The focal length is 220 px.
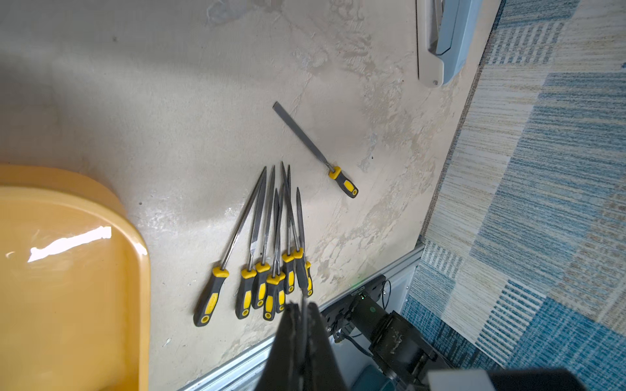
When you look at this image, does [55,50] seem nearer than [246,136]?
Yes

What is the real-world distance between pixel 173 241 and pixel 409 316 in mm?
781

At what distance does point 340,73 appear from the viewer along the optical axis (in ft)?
0.83

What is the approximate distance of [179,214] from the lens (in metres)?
0.19

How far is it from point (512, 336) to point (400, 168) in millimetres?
506

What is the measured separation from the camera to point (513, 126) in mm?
494

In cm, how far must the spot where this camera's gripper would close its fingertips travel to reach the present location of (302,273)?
21.1

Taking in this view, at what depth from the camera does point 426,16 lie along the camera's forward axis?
0.29 metres

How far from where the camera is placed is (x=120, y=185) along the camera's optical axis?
162 mm

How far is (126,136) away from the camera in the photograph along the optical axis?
0.507 ft

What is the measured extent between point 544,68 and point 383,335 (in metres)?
0.60

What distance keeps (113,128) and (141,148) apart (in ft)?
0.06

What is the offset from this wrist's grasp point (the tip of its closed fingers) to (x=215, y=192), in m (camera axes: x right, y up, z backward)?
(-0.086, 0.049, -0.112)

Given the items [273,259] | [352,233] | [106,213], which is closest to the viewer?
[106,213]

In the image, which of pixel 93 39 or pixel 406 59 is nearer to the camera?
pixel 93 39

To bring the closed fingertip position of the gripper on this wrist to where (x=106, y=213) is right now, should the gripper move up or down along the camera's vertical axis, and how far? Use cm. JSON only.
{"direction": "up", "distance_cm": 4.0}

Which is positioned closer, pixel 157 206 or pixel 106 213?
pixel 106 213

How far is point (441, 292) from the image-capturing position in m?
0.64

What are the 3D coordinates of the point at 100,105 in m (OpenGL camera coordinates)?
(-0.133, 0.052, -0.142)

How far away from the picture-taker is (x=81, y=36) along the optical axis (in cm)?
12.8

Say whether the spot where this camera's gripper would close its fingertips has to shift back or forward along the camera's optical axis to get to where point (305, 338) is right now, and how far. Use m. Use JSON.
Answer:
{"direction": "back", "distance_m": 0.022}

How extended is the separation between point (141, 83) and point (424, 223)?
27.95 inches

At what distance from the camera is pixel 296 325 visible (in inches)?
3.05

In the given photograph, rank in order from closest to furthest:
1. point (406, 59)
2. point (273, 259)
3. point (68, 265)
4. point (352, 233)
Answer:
point (68, 265), point (273, 259), point (406, 59), point (352, 233)

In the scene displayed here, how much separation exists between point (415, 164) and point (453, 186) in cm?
22.4

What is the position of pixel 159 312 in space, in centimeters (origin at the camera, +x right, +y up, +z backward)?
(-14.3, -11.2, -21.5)

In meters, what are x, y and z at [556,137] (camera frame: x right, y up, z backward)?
(0.518, 0.104, -0.449)
